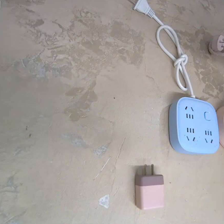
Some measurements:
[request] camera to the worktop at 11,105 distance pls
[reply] 26.7 cm
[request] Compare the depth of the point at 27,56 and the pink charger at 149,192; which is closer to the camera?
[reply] the pink charger at 149,192
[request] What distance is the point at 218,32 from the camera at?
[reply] 43.8 cm
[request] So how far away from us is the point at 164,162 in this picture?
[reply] 29.7 cm
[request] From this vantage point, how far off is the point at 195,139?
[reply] 29.0 cm
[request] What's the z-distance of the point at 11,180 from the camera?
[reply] 24.2 cm
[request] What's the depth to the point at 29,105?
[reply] 27.2 cm
